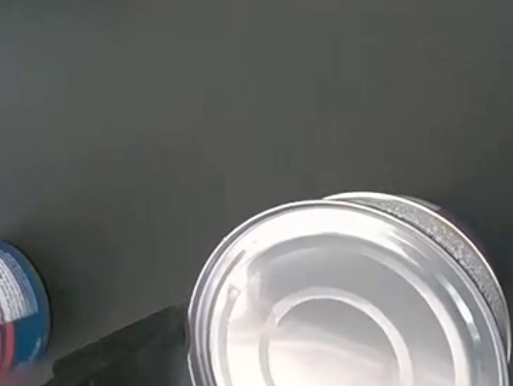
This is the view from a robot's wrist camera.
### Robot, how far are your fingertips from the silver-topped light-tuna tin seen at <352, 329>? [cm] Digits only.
0.3

